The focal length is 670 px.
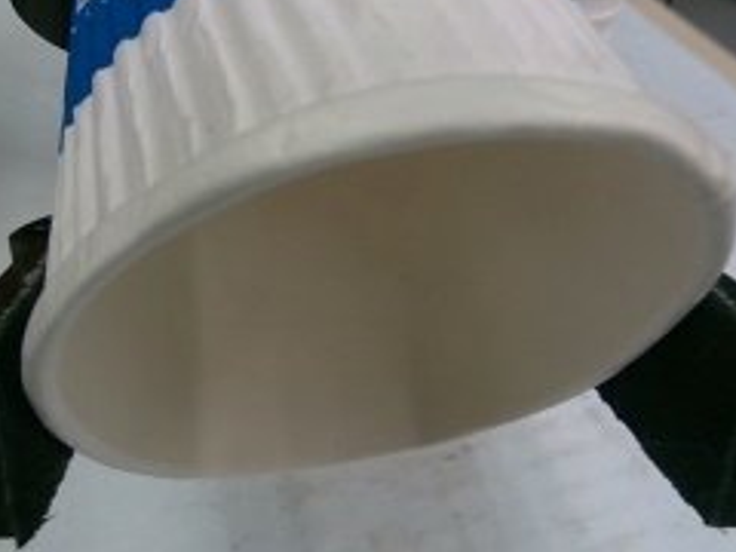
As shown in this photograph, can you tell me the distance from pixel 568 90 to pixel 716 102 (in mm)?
454

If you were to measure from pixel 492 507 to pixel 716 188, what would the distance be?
17.4cm

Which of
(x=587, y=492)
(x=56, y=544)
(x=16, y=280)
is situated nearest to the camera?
(x=16, y=280)

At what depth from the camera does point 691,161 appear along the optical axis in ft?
0.220

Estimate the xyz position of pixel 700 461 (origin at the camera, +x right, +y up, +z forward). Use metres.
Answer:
(0.046, -0.026, 0.099)

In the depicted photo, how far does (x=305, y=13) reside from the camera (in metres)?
0.061

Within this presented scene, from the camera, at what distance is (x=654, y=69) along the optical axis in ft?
1.560

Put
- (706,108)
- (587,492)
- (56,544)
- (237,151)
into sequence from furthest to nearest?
1. (706,108)
2. (587,492)
3. (56,544)
4. (237,151)

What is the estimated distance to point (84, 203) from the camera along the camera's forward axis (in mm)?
63

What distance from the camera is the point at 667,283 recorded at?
0.084 m

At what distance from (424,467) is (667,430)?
0.437 ft

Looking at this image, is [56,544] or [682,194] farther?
[56,544]

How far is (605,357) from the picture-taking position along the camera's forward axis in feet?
0.310

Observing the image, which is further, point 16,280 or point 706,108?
point 706,108

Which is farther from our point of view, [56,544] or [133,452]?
[56,544]

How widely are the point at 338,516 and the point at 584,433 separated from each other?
98mm

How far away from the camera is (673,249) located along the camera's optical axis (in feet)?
0.264

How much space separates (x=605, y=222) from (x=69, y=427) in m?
0.069

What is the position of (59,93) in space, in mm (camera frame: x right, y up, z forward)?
(-168, 100, 346)

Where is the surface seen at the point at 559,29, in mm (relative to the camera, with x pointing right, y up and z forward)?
(18, 23, 66)

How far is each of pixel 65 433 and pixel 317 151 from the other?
0.170 feet

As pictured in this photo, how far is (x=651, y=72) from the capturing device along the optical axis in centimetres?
47.2

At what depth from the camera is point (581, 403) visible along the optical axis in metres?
0.260
